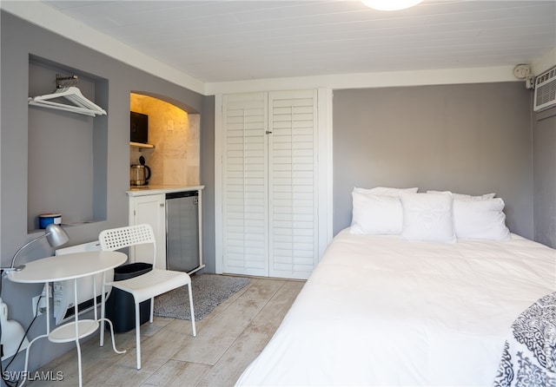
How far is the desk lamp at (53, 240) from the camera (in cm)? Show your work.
Edges: (0, 271), (66, 231)
True size: about 41.1 cm
Apparent size = sqrt((66 - 0)^2 + (271 - 231)^2) = 77 px
Focal length: about 320 px
Depth = focal length * true size / apparent size = 320 * 41.1 / 77 = 170.8 cm
